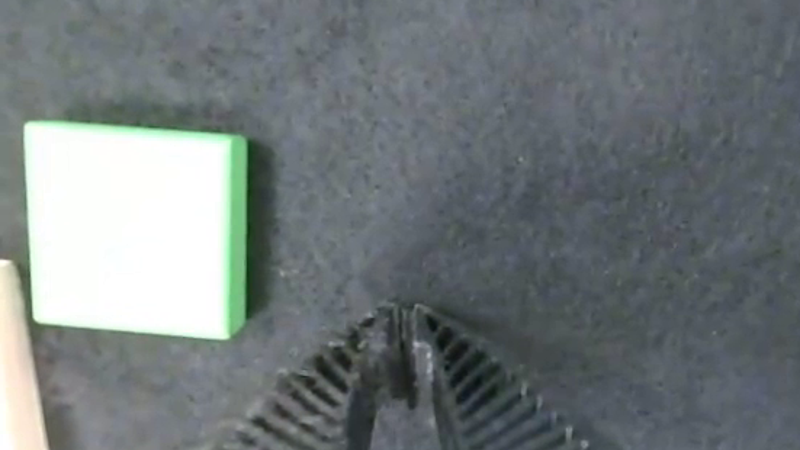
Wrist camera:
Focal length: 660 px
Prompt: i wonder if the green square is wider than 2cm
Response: yep

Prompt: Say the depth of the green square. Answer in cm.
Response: 11

